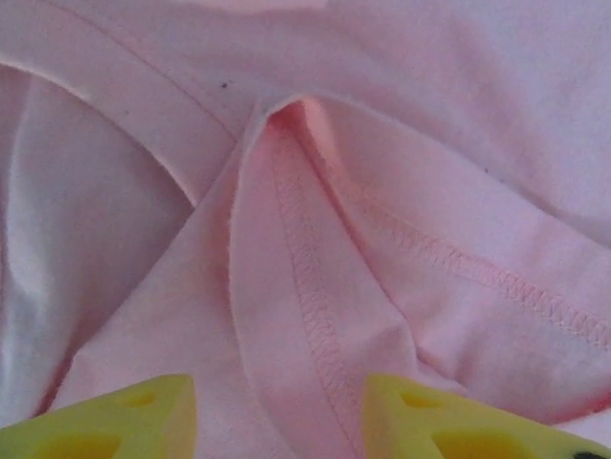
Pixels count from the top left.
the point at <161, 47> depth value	11.0 cm.
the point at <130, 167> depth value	11.2 cm.
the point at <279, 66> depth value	11.6 cm.
